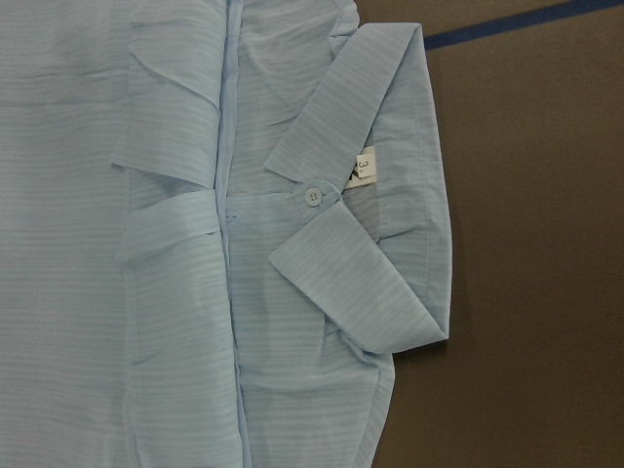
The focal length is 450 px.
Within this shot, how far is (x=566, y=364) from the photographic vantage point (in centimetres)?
24.1

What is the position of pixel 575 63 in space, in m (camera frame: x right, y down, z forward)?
(0.154, -0.099, 0.264)

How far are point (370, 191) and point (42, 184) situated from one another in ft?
0.915

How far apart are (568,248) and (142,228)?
28.1 cm

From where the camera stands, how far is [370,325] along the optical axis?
0.880 ft

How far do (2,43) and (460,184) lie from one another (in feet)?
1.432

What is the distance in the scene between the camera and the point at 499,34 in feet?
0.920

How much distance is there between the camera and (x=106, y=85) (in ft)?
1.229

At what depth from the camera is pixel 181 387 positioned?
0.990ft

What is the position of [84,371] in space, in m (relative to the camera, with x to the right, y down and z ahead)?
(-0.168, 0.102, 0.330)

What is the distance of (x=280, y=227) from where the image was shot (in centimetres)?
30.5

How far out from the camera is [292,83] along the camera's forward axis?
0.321 meters

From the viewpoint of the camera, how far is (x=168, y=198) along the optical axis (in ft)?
1.084

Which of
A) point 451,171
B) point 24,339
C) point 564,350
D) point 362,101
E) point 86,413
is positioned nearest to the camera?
point 564,350

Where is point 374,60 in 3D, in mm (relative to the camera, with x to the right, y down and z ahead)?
(40, -113, 296)

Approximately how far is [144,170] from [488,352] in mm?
267

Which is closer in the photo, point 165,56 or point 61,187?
point 165,56

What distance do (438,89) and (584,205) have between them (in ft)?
0.362

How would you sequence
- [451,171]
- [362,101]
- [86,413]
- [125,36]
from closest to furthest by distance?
[451,171]
[362,101]
[86,413]
[125,36]

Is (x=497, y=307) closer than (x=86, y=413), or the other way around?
(x=497, y=307)

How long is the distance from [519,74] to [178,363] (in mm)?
286

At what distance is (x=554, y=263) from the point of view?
0.823 ft

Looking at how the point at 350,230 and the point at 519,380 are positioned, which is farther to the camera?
the point at 350,230
